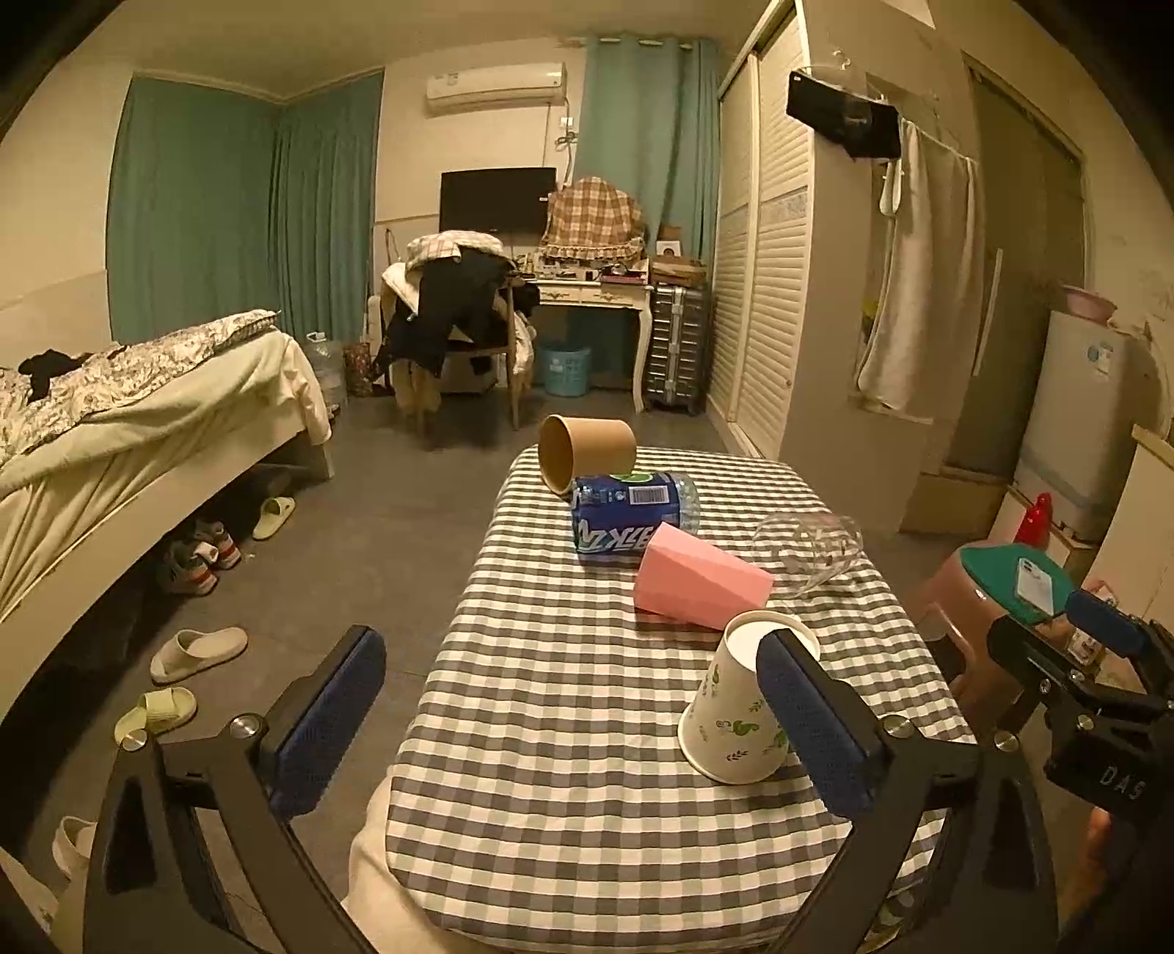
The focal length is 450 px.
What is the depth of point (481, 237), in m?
1.609
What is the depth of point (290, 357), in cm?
125.0
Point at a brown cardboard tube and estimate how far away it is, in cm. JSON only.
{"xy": [580, 455], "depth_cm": 46.5}
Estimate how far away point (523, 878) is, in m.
0.157
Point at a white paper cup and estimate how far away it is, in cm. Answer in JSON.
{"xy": [731, 737], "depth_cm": 19.8}
